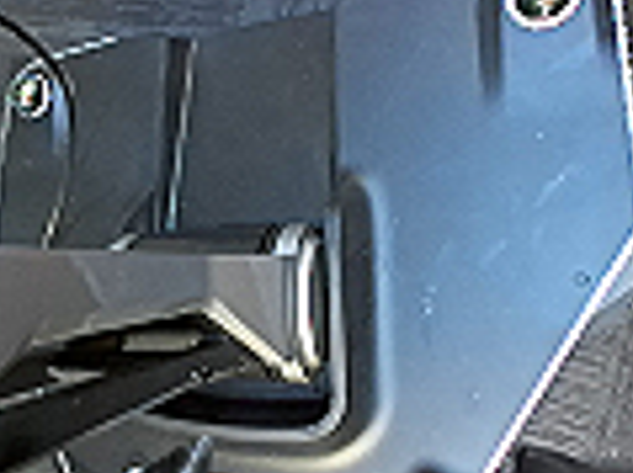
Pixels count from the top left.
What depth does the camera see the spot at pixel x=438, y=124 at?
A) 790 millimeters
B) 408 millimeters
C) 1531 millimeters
B
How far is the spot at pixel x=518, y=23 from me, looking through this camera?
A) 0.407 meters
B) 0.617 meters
A
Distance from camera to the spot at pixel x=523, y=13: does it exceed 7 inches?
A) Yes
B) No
A
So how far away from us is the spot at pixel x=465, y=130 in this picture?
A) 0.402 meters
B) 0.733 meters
A
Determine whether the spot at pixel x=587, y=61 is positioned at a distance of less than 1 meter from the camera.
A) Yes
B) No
A
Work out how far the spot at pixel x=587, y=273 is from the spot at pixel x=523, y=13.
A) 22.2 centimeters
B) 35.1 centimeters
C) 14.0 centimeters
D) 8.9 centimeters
A
